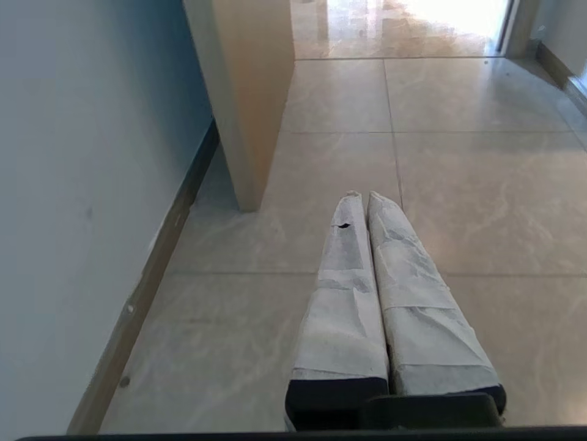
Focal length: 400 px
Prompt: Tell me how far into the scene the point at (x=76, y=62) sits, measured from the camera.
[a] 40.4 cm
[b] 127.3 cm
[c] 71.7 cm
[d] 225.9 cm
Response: c

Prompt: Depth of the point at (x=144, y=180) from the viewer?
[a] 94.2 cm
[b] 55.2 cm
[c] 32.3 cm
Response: a

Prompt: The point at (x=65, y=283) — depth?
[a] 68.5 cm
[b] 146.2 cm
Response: a

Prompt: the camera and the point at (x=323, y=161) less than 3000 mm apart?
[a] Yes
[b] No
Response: a

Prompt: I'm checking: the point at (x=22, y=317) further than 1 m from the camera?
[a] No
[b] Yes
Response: a

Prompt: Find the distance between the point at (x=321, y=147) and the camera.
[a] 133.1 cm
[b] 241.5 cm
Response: a

